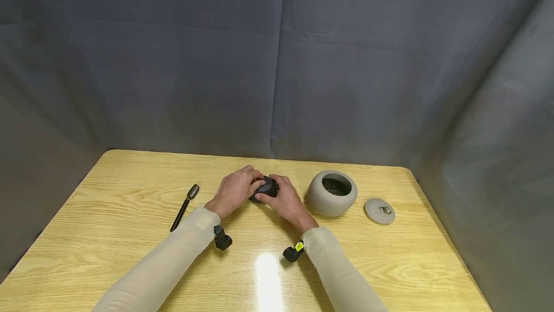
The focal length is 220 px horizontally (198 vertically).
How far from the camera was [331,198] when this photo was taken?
515 mm

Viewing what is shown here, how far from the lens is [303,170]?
68.2 centimetres

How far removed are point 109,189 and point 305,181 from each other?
1.752 feet

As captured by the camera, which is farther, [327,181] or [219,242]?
[327,181]

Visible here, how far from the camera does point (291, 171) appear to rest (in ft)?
2.202

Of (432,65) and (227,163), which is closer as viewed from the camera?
(432,65)

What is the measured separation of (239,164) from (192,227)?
1.127 feet

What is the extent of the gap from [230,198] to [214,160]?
10.42 inches

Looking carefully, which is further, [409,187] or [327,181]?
[409,187]

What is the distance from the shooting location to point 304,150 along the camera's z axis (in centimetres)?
68.5

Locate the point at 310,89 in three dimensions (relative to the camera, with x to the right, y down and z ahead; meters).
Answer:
(0.086, -0.179, 0.525)

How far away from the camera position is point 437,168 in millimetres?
602

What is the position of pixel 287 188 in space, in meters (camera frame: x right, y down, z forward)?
(0.028, 0.085, 0.526)

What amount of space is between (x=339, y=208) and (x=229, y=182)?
0.277 m

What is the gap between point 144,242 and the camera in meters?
0.497

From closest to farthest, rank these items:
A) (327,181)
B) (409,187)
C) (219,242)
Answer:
(219,242), (327,181), (409,187)

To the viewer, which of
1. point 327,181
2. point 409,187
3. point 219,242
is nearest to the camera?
point 219,242

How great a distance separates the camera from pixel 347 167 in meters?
0.707

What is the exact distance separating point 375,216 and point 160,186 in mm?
589

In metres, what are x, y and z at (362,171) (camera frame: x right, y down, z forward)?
(0.286, 0.054, 0.711)

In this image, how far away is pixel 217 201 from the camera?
0.468m

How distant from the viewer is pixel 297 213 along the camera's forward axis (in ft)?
1.591

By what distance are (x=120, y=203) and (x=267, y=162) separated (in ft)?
1.354
